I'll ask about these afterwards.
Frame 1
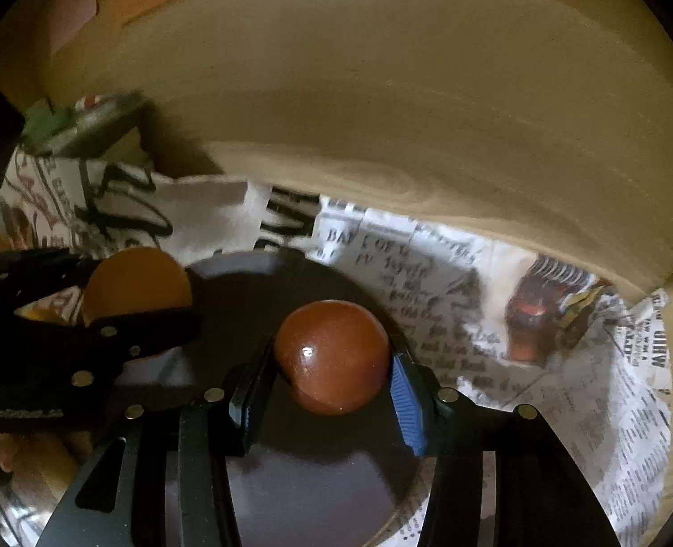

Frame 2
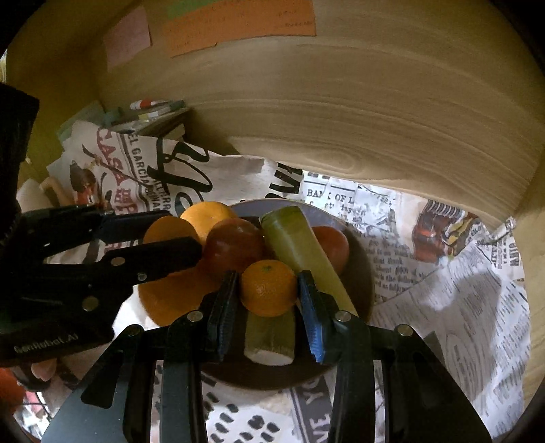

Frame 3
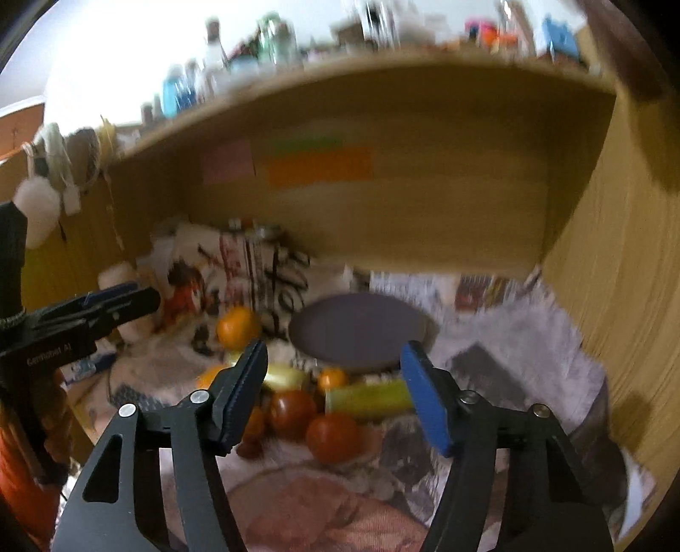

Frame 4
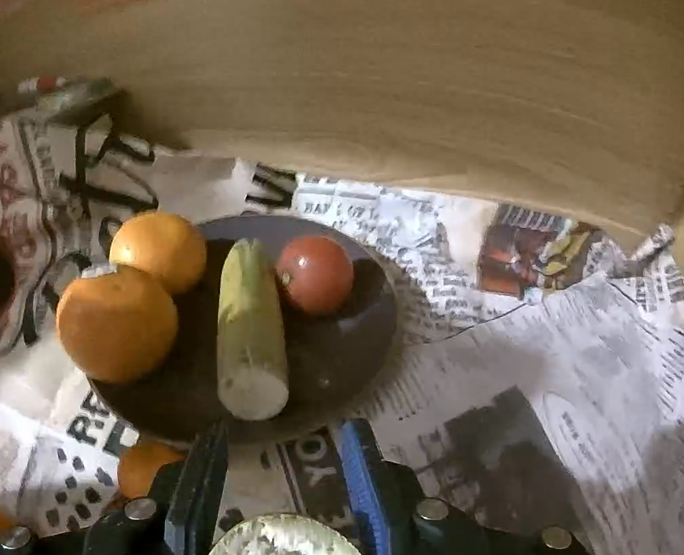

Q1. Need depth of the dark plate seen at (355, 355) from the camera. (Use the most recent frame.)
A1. Somewhere near 230mm.

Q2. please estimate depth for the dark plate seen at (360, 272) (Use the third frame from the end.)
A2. Somewhere near 173mm.

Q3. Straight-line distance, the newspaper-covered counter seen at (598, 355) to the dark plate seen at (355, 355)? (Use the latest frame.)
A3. Close to 176mm.

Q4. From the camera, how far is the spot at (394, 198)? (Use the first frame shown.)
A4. It's 187mm away.

